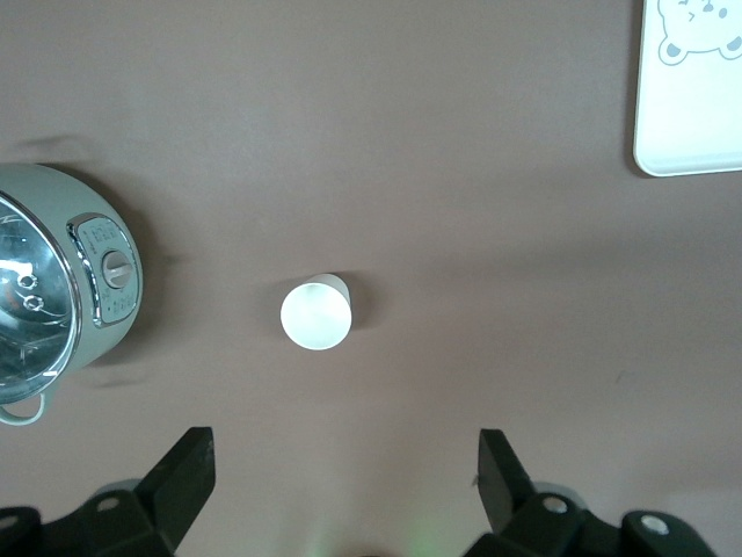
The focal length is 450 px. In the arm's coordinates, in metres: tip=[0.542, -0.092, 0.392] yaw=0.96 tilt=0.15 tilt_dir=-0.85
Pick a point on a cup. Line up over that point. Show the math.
Cup: at (315, 310)
Going straight down, the gripper lands at: (377, 258)
Offset right in the image ≈ -0.063 m
Offset up in the image ≈ -0.038 m
Image right, in the arm's axes = (cos(yaw), sin(yaw)) = (cos(0.96), sin(0.96)) = (0.574, 0.819)
Image up, in the arm's axes = (-sin(yaw), cos(yaw)) = (-0.819, 0.574)
Move = offset right × image right + offset up × image up = -0.063 × (0.574, 0.819) + (-0.038) × (-0.819, 0.574) = (-0.005, -0.073) m
Target = tip + move = (0.542, -0.092) + (-0.005, -0.073) = (0.537, -0.165) m
Distance to move = √((-0.005)² + (-0.073)²) = 0.073 m
Lined up to begin with (within 0.02 m)? 0.073 ≥ 0.02, so no
